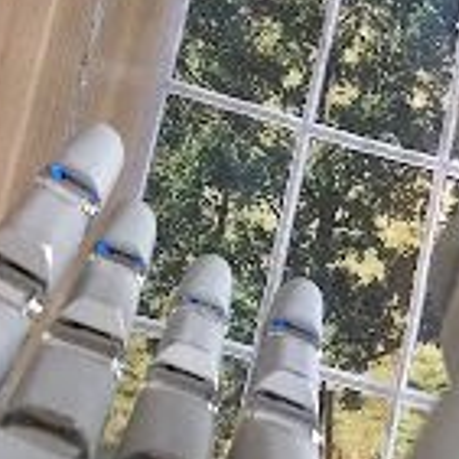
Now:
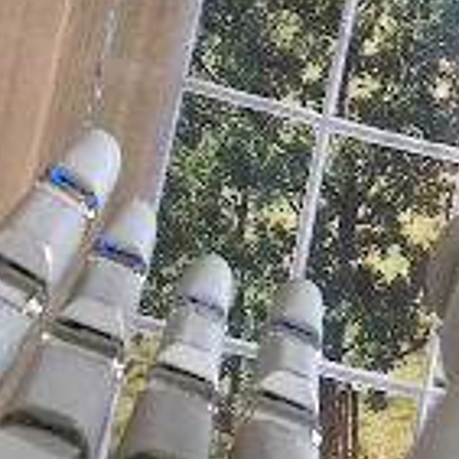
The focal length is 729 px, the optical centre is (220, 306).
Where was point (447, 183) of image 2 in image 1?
[423, 190]
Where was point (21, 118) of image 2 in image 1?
[7, 106]
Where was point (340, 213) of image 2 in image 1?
[318, 216]
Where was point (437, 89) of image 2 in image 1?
[414, 99]
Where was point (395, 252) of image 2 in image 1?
[371, 255]
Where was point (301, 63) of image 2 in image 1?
[283, 69]
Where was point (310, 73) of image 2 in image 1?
[292, 79]
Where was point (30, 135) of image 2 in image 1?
[16, 126]
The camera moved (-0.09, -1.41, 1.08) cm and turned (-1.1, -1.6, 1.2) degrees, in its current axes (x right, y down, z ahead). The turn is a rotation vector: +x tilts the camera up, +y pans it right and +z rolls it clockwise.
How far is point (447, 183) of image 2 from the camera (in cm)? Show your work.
In image 1: (423, 190)
Lens distortion: small, but non-square pixels can throw off triangulation
Depth by eye ~ 65.3 cm
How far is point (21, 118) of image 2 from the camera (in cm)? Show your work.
In image 1: (7, 106)
Lens distortion: small, but non-square pixels can throw off triangulation
Depth by eye ~ 25.8 cm
